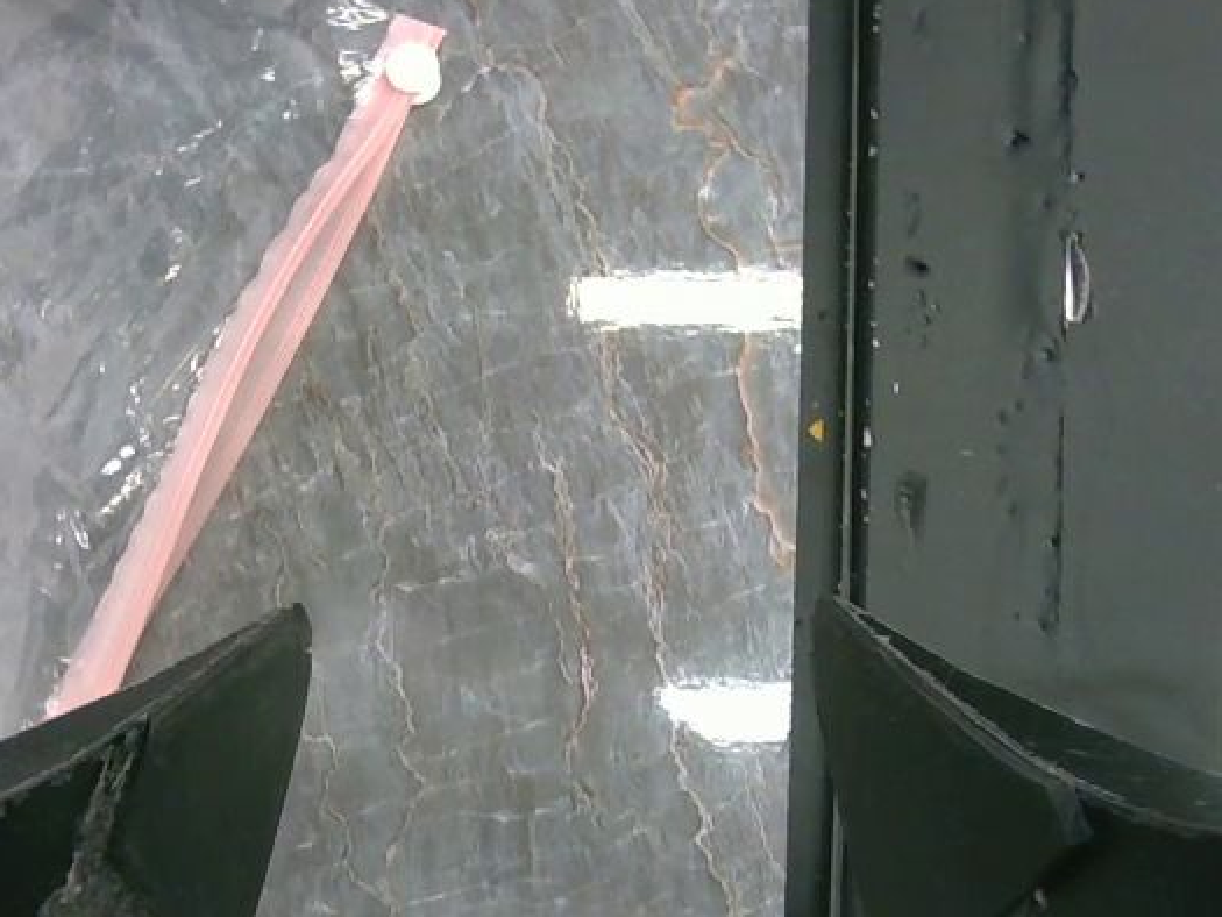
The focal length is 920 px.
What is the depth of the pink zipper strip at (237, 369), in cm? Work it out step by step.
Real size: about 2.2 cm
Endpoints: (213, 357), (276, 388)
Size in the image = sqrt((276 - 213)^2 + (388 - 357)^2) = 70 px
Distance from the camera = focal length * real size / size in the image = 920 * 2.2 / 70 = 28.9 cm
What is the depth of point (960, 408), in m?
0.283
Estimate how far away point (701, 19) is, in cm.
28.5
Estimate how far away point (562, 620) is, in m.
0.284
